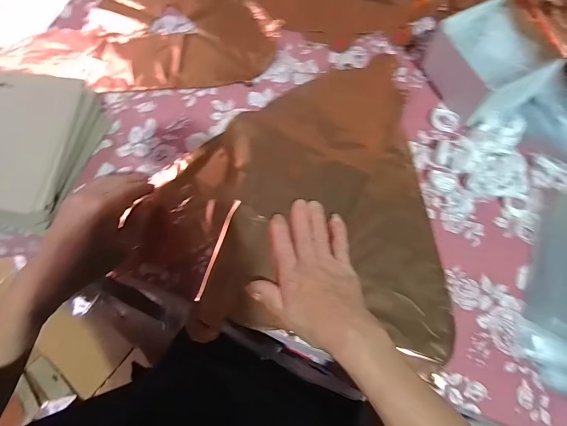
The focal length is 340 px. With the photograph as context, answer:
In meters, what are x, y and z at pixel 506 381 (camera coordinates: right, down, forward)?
(0.230, 0.175, 0.377)

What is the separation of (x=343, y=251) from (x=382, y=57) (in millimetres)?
315

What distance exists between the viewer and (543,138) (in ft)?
1.638

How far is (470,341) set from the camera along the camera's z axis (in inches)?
15.17

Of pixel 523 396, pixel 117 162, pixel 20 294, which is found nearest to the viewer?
pixel 20 294

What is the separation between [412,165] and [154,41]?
1.382ft

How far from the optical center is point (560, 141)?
0.492 metres

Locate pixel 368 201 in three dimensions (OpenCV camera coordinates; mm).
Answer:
(104, -15, 439)

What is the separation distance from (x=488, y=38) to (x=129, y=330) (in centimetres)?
94.5

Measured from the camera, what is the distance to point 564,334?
15.57 inches

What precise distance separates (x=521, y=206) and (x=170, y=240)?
42.8cm

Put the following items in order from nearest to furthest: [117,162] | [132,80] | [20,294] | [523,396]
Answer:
[20,294]
[523,396]
[117,162]
[132,80]

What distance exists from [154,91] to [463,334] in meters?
0.490

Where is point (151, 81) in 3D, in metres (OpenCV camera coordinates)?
(-0.194, -0.190, 0.481)

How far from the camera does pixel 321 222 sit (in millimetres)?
411

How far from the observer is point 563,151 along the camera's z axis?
1.609ft

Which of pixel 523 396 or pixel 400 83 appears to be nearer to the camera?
pixel 523 396

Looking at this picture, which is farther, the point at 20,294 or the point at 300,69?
the point at 300,69

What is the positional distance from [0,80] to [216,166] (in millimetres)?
288

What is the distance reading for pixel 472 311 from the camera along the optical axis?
39.6 centimetres

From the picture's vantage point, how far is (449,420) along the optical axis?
316 mm

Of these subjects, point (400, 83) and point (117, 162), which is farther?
point (400, 83)

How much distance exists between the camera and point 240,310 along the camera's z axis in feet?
1.254
